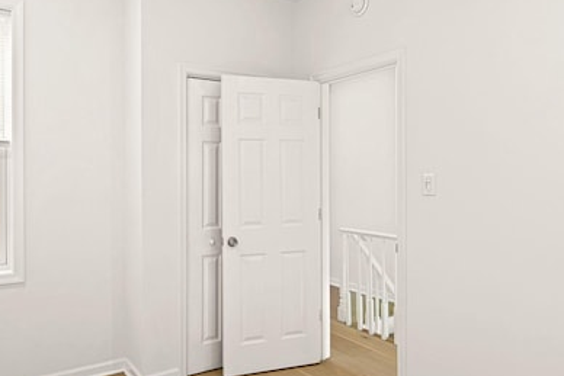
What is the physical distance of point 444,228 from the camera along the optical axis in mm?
2658

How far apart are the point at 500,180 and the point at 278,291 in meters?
1.66

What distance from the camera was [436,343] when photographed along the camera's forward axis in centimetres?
272

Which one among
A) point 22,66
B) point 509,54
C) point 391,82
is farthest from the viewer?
point 391,82

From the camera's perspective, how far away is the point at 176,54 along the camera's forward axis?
3.13 m

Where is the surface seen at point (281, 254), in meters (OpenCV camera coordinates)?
(-0.01, 0.46, 3.41)

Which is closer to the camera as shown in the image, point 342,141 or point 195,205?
point 195,205

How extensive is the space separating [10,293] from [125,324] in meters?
0.75

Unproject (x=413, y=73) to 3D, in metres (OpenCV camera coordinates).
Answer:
(0.74, -0.65, 2.78)

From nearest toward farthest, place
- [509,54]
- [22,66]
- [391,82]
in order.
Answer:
[509,54]
[22,66]
[391,82]

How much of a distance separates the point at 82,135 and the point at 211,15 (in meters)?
1.19

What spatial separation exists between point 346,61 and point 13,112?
2117 millimetres

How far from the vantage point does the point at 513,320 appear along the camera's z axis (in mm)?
2362

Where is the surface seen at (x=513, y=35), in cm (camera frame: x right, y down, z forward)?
(108, -71, 232)

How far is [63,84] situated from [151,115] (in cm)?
60

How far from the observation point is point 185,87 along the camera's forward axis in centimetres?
316

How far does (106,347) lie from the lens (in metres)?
3.25

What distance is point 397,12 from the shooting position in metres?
2.88

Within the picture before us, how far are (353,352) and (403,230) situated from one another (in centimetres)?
137

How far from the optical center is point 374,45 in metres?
3.04

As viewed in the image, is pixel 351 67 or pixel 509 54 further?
pixel 351 67

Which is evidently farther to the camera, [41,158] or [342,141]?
[342,141]

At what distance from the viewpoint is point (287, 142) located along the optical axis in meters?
3.39
